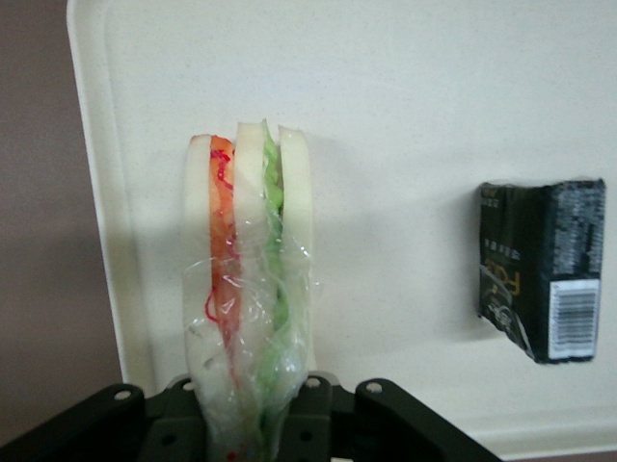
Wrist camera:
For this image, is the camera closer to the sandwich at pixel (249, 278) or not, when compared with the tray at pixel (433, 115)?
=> yes
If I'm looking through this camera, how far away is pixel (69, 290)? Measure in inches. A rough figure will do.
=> 8 inches
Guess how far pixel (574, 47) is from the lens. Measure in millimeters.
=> 186 millimeters
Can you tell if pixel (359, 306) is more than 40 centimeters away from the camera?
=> no
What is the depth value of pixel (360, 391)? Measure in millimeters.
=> 114 millimeters
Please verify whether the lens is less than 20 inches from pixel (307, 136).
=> yes
